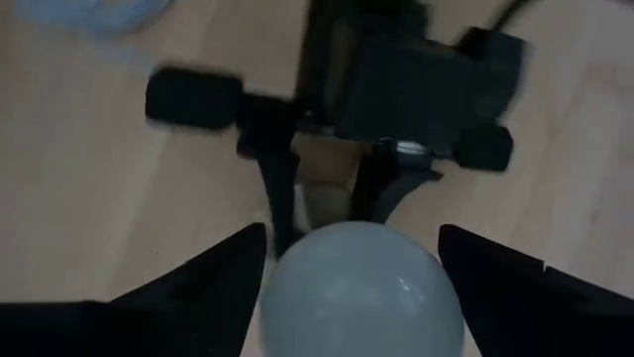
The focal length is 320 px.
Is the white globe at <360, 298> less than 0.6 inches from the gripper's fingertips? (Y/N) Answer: N.
